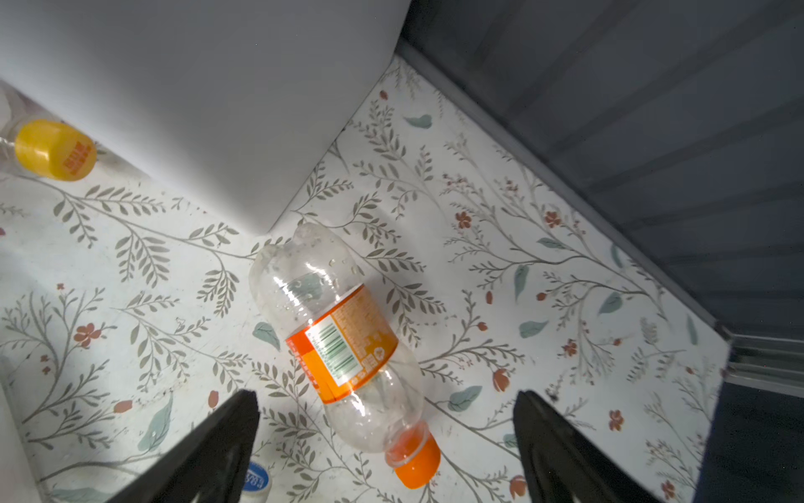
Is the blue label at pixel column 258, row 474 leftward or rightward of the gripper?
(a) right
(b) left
b
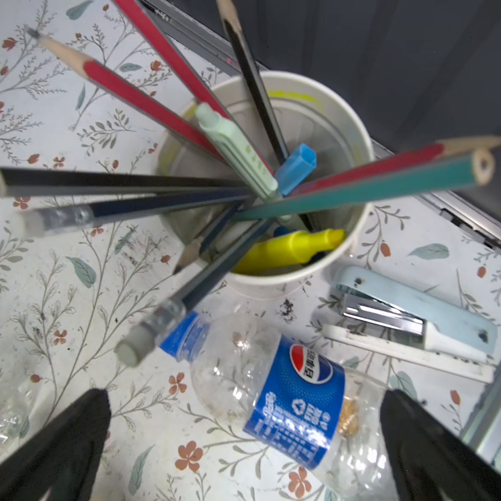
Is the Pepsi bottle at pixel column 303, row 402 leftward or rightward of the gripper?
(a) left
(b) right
b
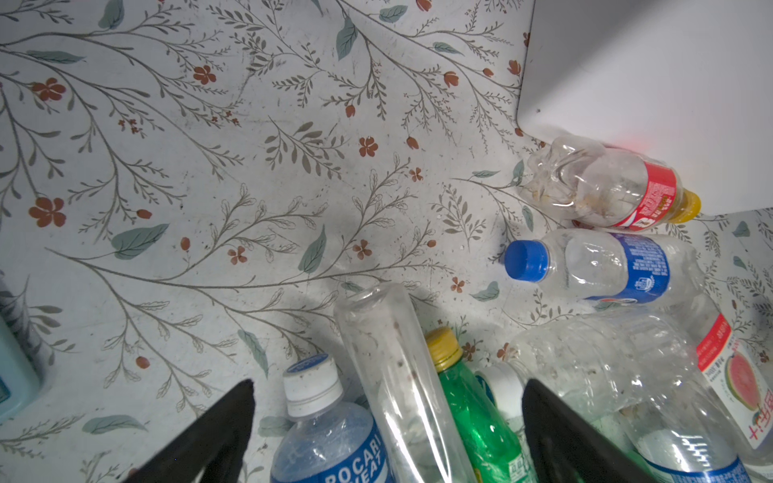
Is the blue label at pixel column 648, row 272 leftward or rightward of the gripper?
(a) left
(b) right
b
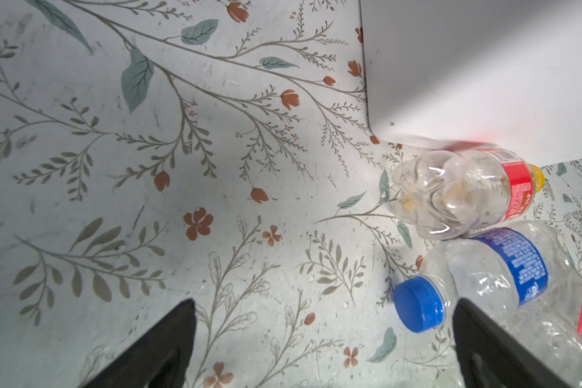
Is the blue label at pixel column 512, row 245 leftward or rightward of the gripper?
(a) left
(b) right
b
